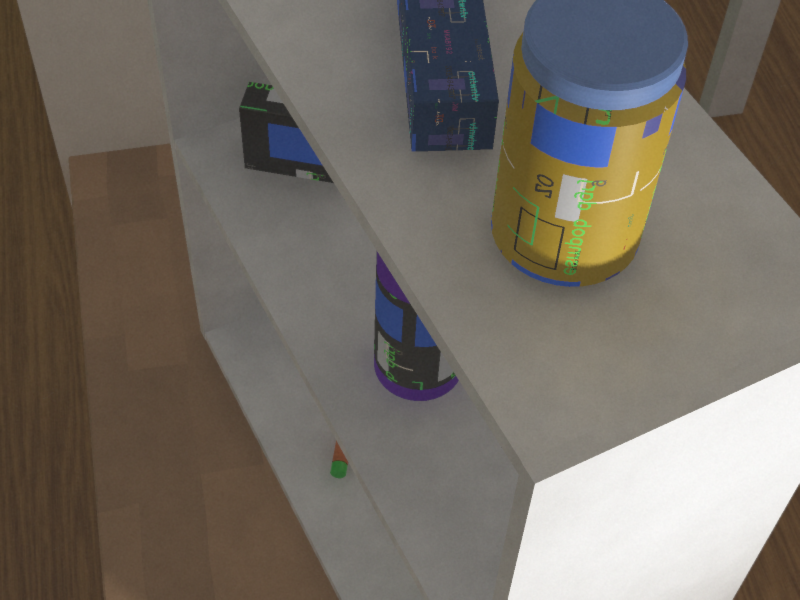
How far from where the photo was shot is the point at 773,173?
8.773ft

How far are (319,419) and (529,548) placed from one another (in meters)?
0.613

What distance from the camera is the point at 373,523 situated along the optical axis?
1.171 metres

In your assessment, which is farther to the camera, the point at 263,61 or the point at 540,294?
the point at 263,61

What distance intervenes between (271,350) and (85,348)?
184mm

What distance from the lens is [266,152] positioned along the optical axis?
1.029 metres

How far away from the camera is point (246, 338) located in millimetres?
1286

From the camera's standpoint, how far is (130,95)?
54.47 inches

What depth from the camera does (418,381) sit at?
2.968 feet

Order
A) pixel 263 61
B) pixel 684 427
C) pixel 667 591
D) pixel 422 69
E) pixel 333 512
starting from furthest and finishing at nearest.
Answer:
pixel 333 512
pixel 667 591
pixel 263 61
pixel 422 69
pixel 684 427

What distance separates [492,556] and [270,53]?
0.355 m

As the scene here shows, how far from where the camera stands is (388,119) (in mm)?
708

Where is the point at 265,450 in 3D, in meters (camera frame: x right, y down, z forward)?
(-0.125, 0.139, 1.212)

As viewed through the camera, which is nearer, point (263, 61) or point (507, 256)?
point (507, 256)

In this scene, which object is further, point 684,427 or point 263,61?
point 263,61

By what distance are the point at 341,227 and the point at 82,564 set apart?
129.3cm

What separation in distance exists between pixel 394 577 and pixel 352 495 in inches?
3.47

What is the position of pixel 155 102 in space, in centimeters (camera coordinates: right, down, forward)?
(-26.1, -21.1, 139.9)

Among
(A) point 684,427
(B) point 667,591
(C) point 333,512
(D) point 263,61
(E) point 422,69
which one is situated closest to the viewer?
(A) point 684,427

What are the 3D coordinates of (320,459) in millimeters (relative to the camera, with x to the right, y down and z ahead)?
(-73, 147, 1208)

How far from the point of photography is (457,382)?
935mm

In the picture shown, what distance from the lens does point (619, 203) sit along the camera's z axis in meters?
0.591

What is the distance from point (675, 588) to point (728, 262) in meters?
0.254
